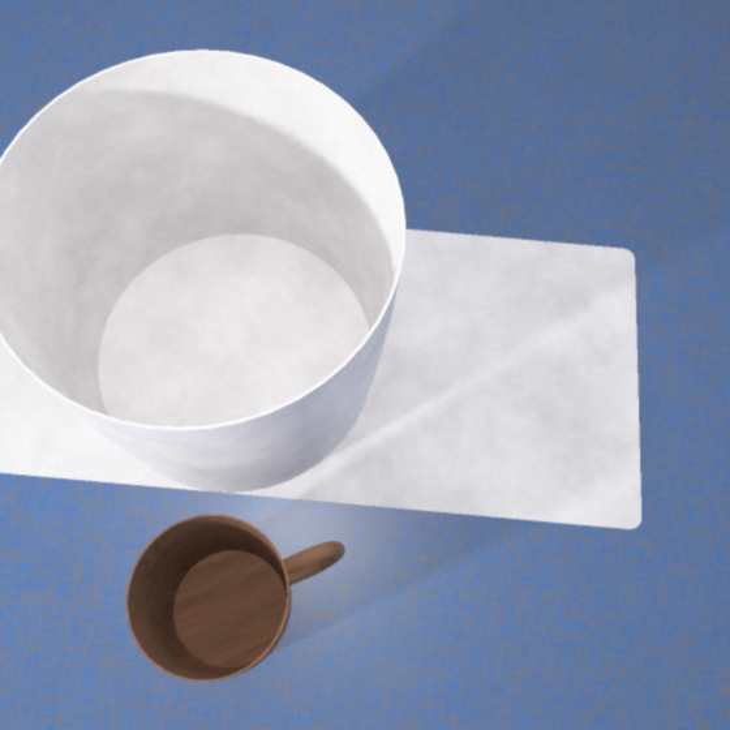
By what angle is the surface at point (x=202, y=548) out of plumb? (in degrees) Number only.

5

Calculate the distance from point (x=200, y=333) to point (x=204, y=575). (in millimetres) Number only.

191

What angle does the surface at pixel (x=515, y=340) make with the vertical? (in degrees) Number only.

90

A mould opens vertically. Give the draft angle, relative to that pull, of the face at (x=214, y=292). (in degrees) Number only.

90

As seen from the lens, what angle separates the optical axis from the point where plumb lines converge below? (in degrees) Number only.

20

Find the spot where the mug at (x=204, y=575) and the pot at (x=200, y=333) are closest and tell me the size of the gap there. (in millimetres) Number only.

29

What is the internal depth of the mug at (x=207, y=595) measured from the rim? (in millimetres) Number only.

110

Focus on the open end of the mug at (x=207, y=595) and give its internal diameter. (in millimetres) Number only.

94

